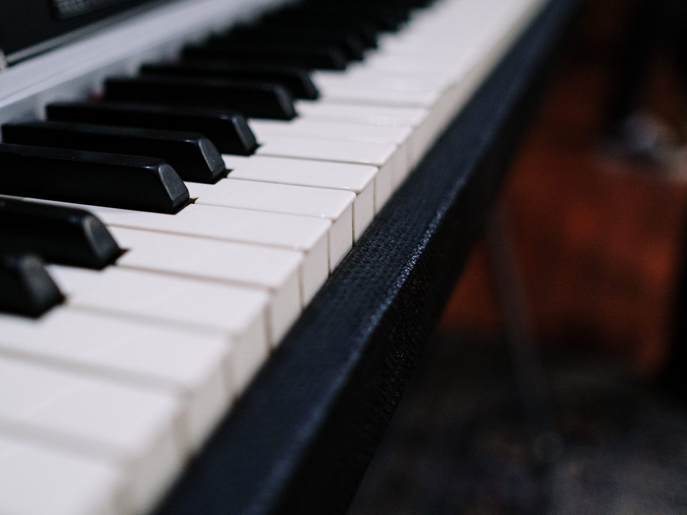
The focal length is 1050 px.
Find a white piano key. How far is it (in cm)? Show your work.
Pixel: (239, 232)
Opposite edges: (82, 207), (327, 248)
Size in the image = √((327 - 82)² + (248 - 207)²) = 248 px
Physical size ≈ 8.6 cm
Depth = focal length · physical size / size in the image = 1050 · 8.6 / 248 = 36.4 cm
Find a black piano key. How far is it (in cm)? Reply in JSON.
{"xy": [68, 175], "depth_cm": 39.4}
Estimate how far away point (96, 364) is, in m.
0.301
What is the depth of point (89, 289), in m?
0.332
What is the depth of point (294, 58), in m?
0.558
